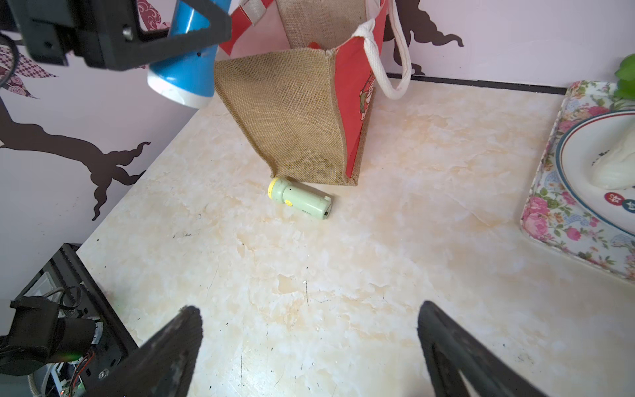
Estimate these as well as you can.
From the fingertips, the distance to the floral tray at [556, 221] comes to 39.5 cm.
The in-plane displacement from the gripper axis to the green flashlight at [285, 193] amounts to 4.7 cm to the left and 10.0 cm down.
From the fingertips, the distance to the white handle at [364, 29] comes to 26.1 cm.
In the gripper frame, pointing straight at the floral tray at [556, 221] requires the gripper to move down.
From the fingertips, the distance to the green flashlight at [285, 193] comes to 32.4 cm.
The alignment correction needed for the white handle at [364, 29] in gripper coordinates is 5.7 cm to the right and 12.6 cm up.
